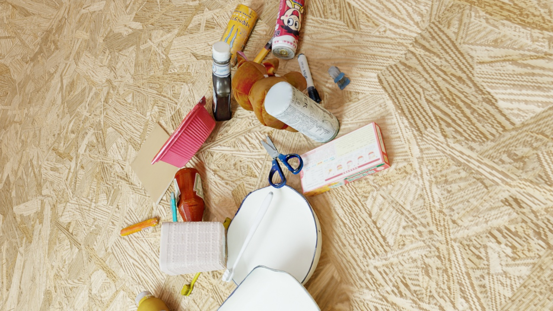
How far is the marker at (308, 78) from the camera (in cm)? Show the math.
Edges: (299, 54), (316, 102)
True span parallel to the image plane: about 10.2 cm
Span in the image = sqrt((316 - 299)^2 + (102 - 54)^2) = 51 px
Focal length: about 400 px
Distance = focal length * true span / span in the image = 400 * 10.2 / 51 = 80.0 cm
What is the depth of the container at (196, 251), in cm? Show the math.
Edges: (159, 248), (225, 248)
True span parallel to the image plane: about 12.4 cm
Span in the image = 225 - 159 = 66 px
Distance = focal length * true span / span in the image = 400 * 12.4 / 66 = 75.2 cm
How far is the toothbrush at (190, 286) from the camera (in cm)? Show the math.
Edges: (228, 217), (183, 295)
True span parallel to the image plane: about 18.7 cm
Span in the image = sqrt((228 - 183)^2 + (295 - 217)^2) = 90 px
Distance = focal length * true span / span in the image = 400 * 18.7 / 90 = 83.1 cm
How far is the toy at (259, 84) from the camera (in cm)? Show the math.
Edges: (233, 76), (305, 90)
True span parallel to the image plane: about 14.4 cm
Span in the image = sqrt((305 - 233)^2 + (90 - 76)^2) = 73 px
Distance = focal length * true span / span in the image = 400 * 14.4 / 73 = 78.9 cm
